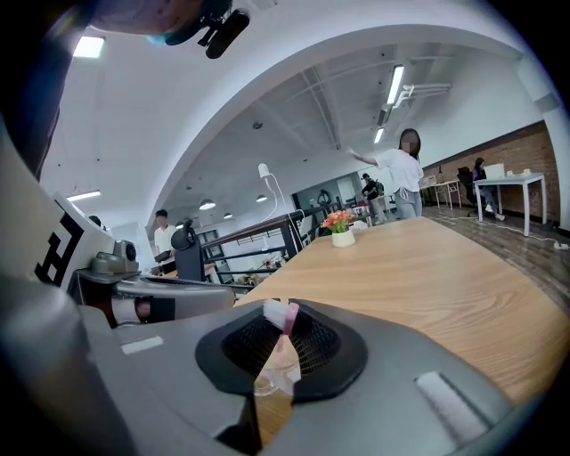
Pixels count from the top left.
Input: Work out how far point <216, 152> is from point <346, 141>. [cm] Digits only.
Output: 451
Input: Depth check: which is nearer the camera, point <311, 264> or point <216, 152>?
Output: point <311, 264>
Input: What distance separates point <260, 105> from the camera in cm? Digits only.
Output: 211
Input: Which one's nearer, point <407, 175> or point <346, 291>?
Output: point <346, 291>
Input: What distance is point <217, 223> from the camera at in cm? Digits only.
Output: 508
